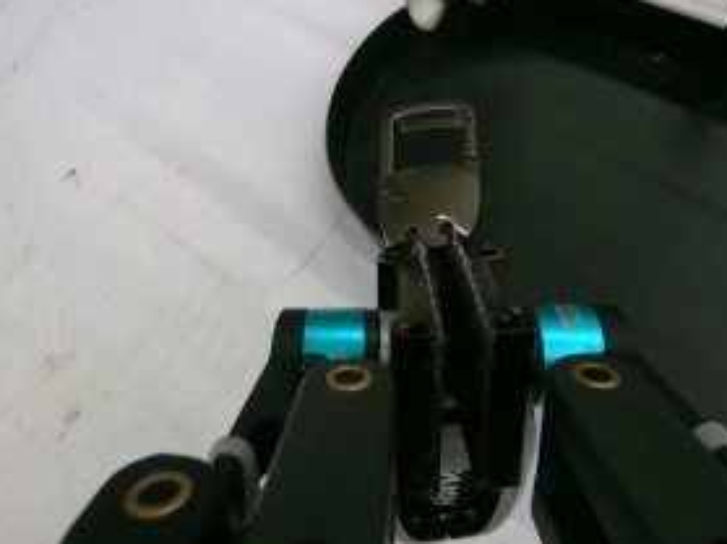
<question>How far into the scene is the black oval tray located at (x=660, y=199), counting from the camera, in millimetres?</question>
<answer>Depth: 240mm.</answer>
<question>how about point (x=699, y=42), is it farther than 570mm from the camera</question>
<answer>No.</answer>
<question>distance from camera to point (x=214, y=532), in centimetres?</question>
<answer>It's about 5.3cm away.</answer>
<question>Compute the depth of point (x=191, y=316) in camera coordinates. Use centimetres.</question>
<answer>Around 28.1cm.</answer>
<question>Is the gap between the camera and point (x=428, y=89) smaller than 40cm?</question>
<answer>Yes.</answer>
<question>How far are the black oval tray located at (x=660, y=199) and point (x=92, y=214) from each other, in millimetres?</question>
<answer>approx 292mm</answer>
